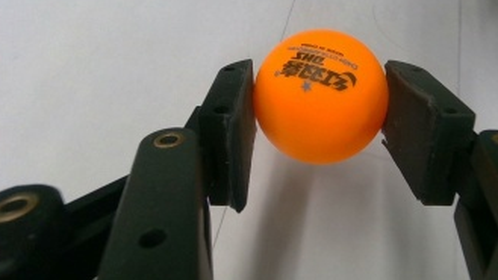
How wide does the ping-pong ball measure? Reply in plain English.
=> The width across the ping-pong ball works out to 3.6 cm.
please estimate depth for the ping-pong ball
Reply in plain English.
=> The estimated depth of the ping-pong ball from the camera is 7.5 cm.
